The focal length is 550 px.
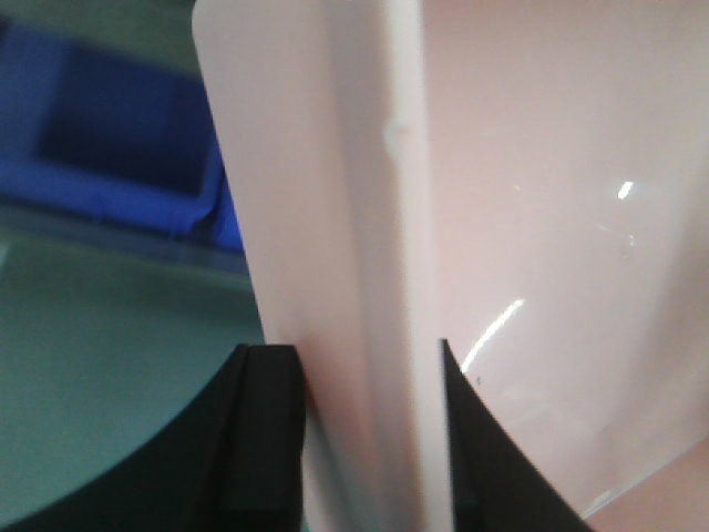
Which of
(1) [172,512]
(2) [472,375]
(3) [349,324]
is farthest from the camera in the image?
(2) [472,375]

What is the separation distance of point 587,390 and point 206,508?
7.28 inches

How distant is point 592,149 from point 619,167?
0.019 metres

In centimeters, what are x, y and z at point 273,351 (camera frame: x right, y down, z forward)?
(-1.4, 2.1, 10.5)

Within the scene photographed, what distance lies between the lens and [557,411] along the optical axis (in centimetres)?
20.6

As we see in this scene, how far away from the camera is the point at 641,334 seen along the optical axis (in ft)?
0.738

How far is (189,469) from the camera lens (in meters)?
0.069

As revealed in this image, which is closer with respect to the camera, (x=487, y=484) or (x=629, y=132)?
(x=487, y=484)

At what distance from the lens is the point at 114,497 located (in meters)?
0.064

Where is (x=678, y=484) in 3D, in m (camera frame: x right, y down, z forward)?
(0.151, 0.110, 0.249)

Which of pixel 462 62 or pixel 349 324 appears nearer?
pixel 349 324

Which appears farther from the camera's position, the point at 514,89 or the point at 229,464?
the point at 514,89

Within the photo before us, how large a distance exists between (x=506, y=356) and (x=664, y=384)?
0.334ft

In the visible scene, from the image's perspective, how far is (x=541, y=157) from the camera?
17.2 cm

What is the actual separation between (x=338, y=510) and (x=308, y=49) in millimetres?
87

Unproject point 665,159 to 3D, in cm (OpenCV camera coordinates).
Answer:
(12.2, -3.2, 21.0)

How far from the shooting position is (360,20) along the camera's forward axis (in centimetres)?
6.6

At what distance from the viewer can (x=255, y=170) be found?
12.6 centimetres

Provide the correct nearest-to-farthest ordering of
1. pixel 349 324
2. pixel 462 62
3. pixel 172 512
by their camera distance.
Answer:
pixel 172 512, pixel 349 324, pixel 462 62

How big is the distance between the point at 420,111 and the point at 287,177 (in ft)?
0.148

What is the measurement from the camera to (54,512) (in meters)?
0.060

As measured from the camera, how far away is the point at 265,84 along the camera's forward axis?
0.105 m

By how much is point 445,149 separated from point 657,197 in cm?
10.8
